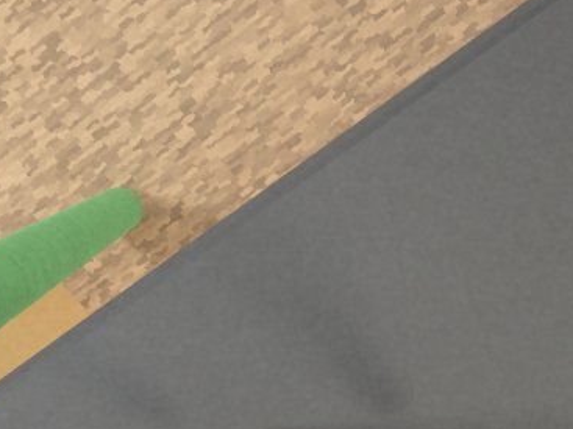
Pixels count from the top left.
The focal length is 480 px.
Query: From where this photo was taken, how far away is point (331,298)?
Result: 14.6 centimeters
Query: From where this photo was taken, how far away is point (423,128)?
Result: 13.4 centimeters
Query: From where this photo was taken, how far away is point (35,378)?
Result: 15.5 centimeters
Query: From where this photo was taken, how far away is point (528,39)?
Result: 12.8 centimeters
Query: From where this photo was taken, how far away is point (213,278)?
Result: 14.6 centimeters
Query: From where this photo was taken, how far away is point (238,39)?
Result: 89.6 centimeters
